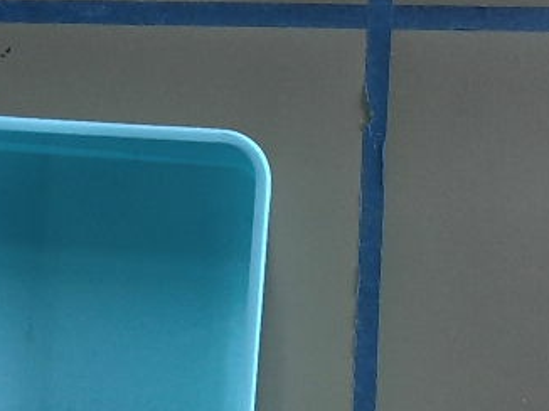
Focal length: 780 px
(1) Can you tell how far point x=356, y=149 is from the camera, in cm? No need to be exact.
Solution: 33 cm.
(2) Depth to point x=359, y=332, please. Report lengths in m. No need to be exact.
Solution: About 0.34 m.
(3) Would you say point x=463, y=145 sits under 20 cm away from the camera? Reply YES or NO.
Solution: NO
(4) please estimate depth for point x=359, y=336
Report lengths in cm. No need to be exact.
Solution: It's about 34 cm away.
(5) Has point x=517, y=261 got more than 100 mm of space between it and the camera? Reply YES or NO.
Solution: YES
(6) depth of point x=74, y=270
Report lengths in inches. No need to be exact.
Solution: Its depth is about 13 in.
